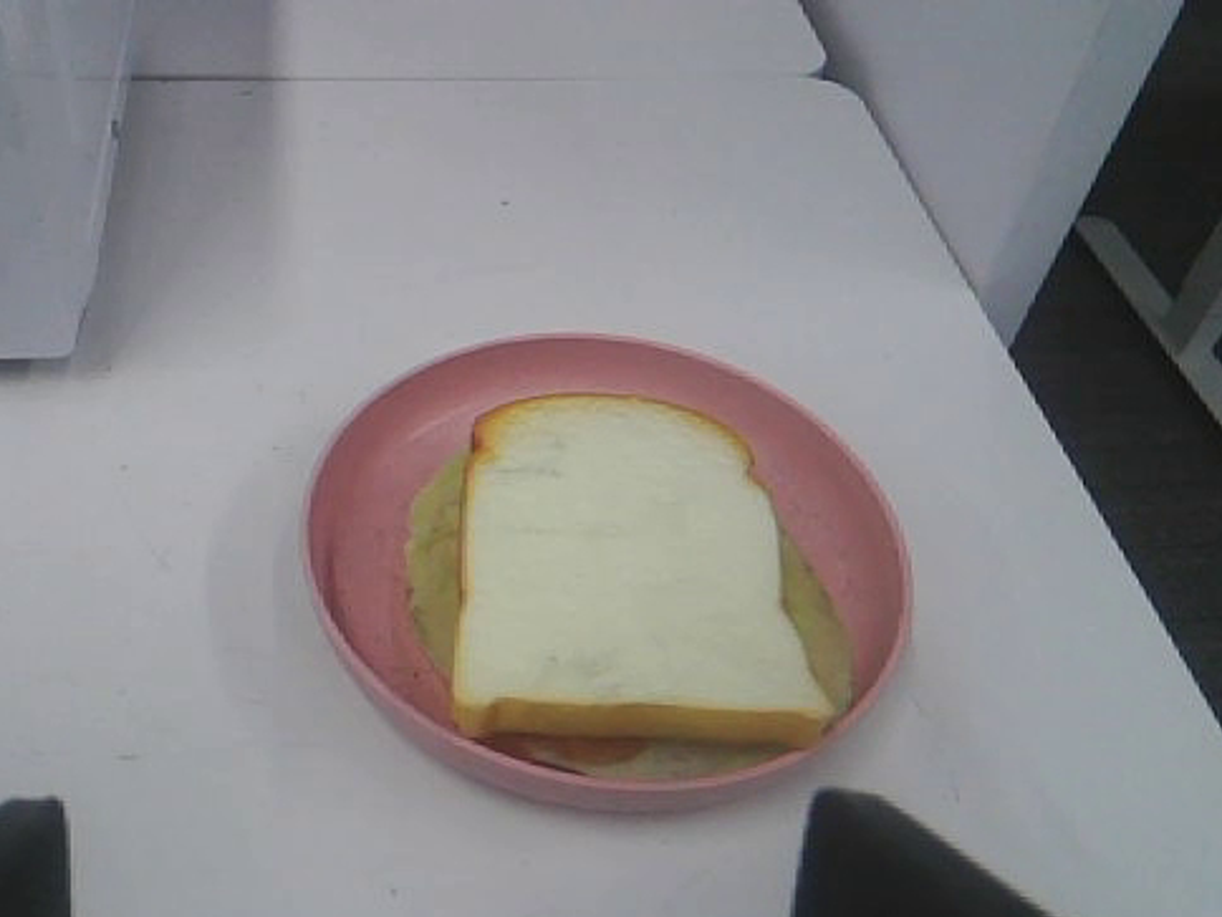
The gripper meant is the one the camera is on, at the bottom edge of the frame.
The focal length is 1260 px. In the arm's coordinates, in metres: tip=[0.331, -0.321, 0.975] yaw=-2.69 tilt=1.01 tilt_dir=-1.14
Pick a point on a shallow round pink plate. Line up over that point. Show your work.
Shallow round pink plate: pixel (387, 453)
Spot straight below the gripper: below the picture
Gap right in the picture ~ 0.000 m
Gap up in the picture ~ 0.275 m
Picture right, in the arm's axes = (cos(yaw), sin(yaw)) = (cos(-2.69), sin(-2.69)) = (-0.900, -0.436)
Picture up, in the arm's axes = (-sin(yaw), cos(yaw)) = (0.436, -0.900)
Move = gap right * picture right + gap up * picture up = 0.000 * (-0.900, -0.436) + 0.275 * (0.436, -0.900) = (0.120, -0.248) m
New position = tip + move = (0.331, -0.321) + (0.120, -0.248) = (0.451, -0.569) m
Length of the move = sqrt(0.120**2 + (-0.248)**2) = 0.276 m
Lined up to begin with (within 0.02 m)? 0.276 >= 0.02, so no
